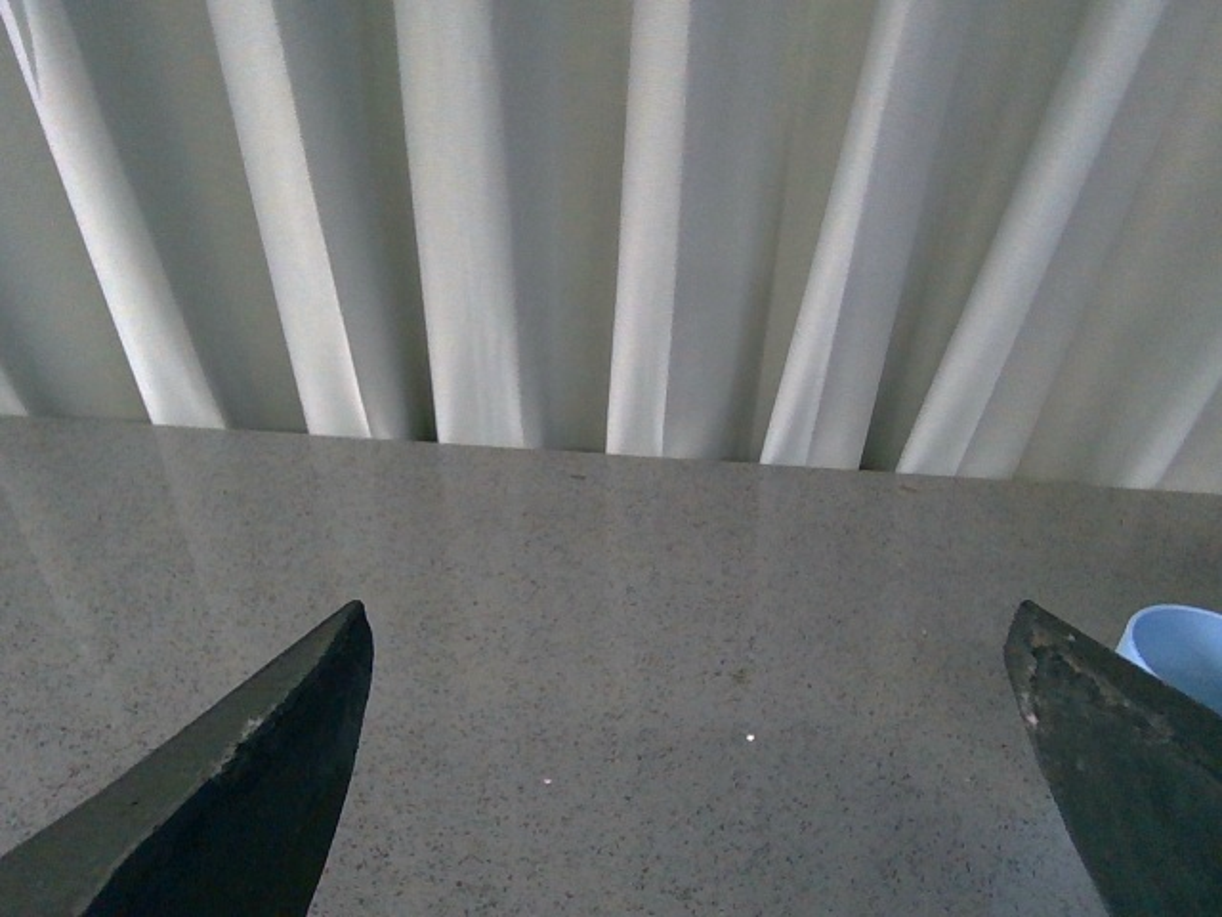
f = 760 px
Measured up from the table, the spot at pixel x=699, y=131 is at 10.7 in.
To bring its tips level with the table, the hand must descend 10.5 in.
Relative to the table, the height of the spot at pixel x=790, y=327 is 5.0 in.
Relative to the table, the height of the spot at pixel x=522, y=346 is 4.1 in.
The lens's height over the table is 13.3 in.
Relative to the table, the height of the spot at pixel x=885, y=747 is 0.0 in.
